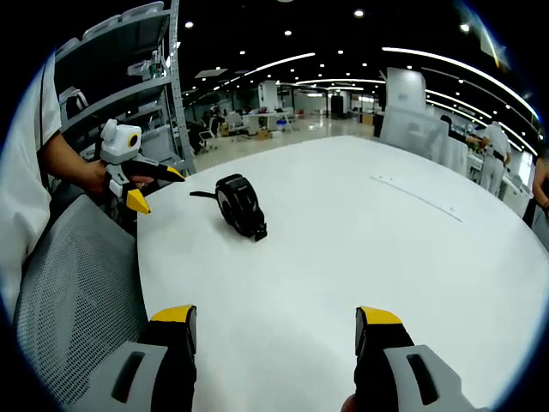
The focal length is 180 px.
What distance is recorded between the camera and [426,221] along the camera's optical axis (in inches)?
10.40

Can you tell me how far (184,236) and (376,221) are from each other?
1.098 ft

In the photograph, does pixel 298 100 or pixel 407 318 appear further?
pixel 298 100

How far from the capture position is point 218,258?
0.244m

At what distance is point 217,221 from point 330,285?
227 mm

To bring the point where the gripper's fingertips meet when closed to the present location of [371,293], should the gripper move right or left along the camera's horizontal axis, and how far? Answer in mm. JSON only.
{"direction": "right", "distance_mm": 106}

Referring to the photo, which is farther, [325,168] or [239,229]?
[325,168]

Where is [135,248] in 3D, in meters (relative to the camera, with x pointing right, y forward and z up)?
(-0.301, 0.294, -0.066)

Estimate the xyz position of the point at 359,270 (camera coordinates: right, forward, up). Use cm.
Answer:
(10.5, 20.7, -6.8)

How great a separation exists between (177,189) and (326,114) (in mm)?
6063

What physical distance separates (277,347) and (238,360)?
41mm

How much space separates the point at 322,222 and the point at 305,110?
622.4 centimetres

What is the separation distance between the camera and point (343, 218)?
0.964ft

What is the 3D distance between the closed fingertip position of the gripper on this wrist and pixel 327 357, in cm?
8.2

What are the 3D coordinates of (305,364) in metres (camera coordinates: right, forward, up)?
(0.026, 0.126, -0.136)

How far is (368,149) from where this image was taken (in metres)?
0.620

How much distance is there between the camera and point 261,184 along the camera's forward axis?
0.442 meters

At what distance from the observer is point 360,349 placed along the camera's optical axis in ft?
0.220

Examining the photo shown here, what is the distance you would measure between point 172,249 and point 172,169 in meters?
0.167

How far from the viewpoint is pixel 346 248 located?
24.1 cm

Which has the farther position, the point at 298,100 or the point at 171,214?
the point at 298,100

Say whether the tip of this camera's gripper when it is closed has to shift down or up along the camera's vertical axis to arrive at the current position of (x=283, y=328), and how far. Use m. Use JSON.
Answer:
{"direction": "down", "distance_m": 0.051}

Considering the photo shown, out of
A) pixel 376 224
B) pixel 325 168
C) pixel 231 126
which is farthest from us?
pixel 231 126

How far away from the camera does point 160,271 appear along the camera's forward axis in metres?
0.228

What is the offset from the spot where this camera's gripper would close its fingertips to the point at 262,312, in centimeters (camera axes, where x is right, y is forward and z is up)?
(-2.0, 5.0, -4.1)

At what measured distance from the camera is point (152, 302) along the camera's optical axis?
0.183 m

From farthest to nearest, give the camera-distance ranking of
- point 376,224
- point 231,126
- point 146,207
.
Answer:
point 231,126, point 376,224, point 146,207
